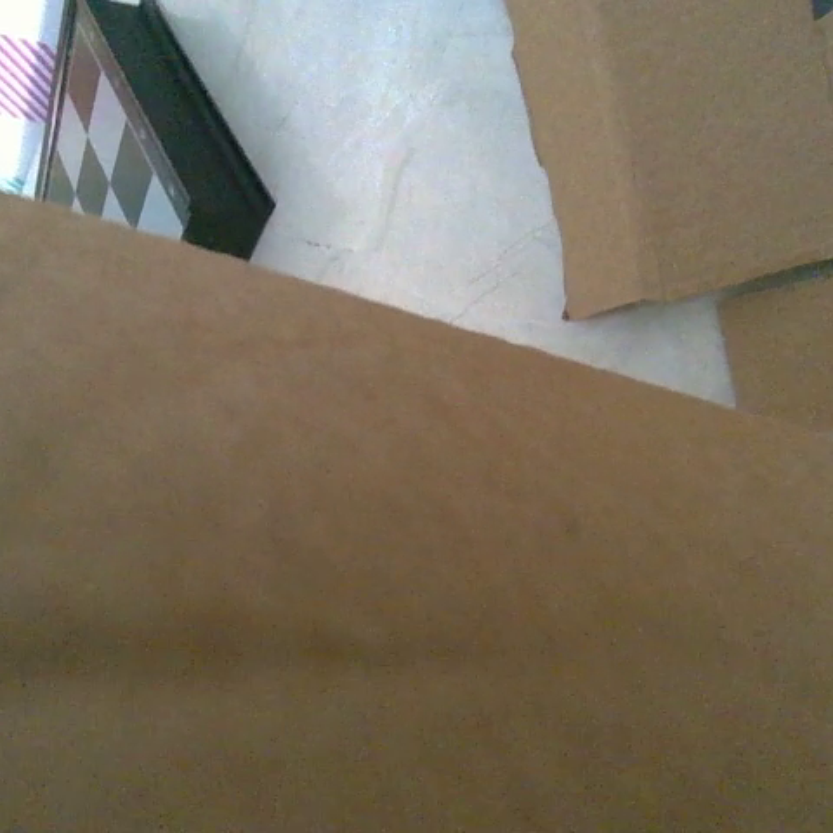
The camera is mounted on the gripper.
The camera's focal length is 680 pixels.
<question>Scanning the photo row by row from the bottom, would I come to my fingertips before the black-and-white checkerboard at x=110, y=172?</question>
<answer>Yes.</answer>
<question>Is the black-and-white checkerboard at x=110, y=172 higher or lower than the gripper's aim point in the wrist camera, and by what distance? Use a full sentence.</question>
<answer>Measured in the wrist cam image, the black-and-white checkerboard's vertical distance from the end effector's aim line is 0.031 m up.</answer>
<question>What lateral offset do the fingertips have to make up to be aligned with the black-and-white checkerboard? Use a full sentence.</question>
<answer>Measured sideways from the fingers, the position of the black-and-white checkerboard is 0.142 m left.</answer>
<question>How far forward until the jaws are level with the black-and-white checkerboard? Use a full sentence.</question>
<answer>Depth-wise, along the approach, the black-and-white checkerboard lies in front of the fingers by 0.310 m.</answer>
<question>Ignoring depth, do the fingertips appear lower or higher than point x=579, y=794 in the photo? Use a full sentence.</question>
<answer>In the photo, the fingertips appear higher than point x=579, y=794.</answer>
